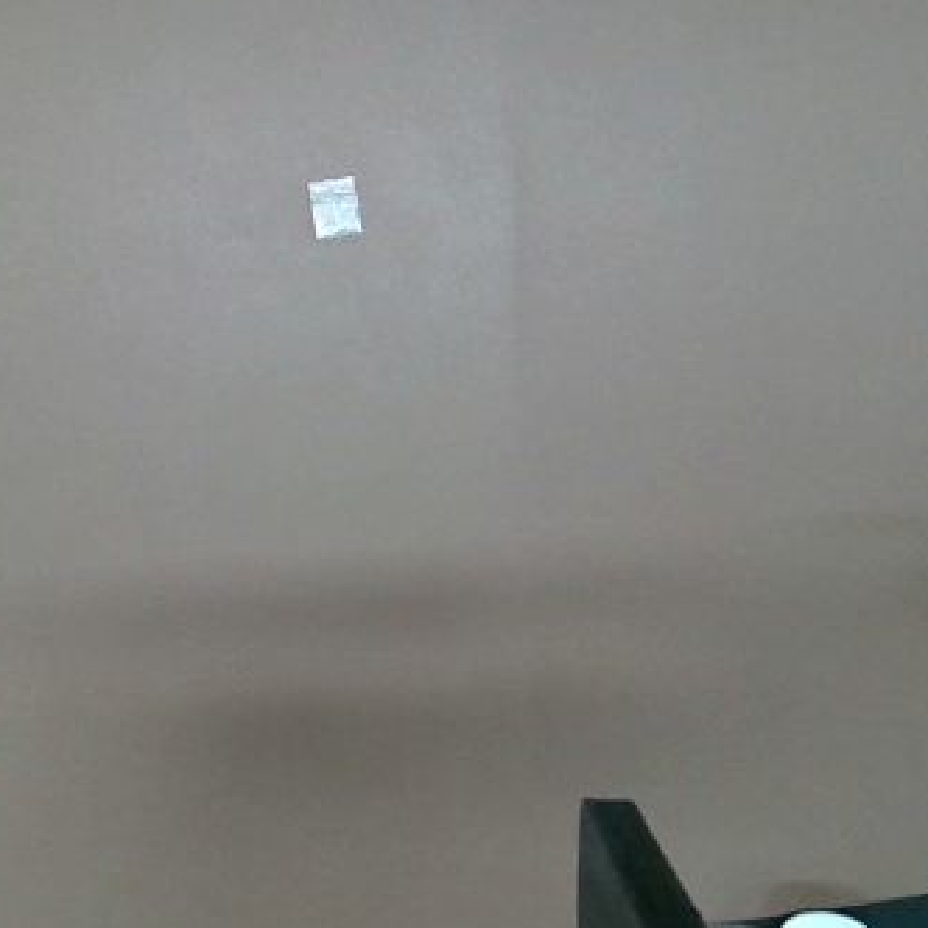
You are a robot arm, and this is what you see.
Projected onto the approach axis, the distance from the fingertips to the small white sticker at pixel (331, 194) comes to 416 millimetres.
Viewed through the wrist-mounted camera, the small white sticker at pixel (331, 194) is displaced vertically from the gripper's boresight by 141 millimetres up.
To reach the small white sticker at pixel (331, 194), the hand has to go right.
